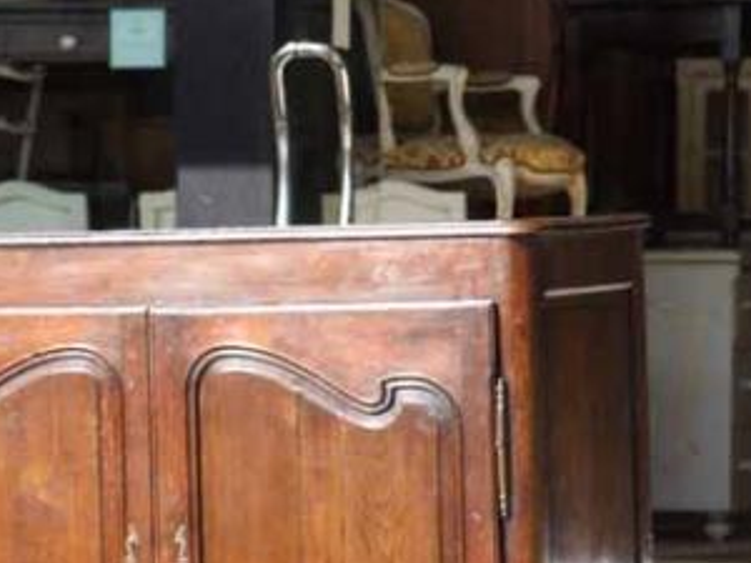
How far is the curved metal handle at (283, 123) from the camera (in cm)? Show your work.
Edges: (284, 43), (289, 226)
True size ≈ 26.2 cm
Apparent size = √((289 − 284)² + (226 − 43)²) = 183 px
Focal length ≈ 3420 px
Depth = focal length × true size ÷ apparent size = 3420 × 26.2 ÷ 183 = 489.6 cm
